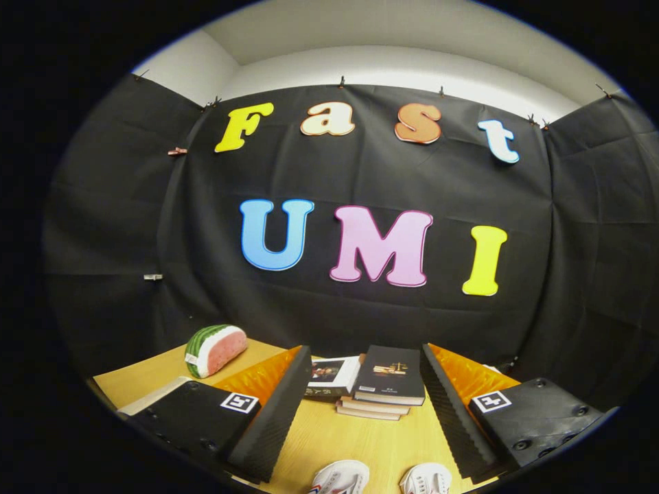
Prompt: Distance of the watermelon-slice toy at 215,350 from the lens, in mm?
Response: Its depth is about 544 millimeters.

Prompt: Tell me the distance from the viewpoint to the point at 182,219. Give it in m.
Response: The camera is 0.868 meters from the point at 182,219.

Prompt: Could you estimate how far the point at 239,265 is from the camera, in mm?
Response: Its depth is about 872 millimeters.

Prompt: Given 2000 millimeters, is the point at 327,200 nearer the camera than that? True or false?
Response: true

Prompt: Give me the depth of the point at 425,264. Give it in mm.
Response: It's about 756 millimeters away.

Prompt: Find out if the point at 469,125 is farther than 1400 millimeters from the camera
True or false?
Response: false

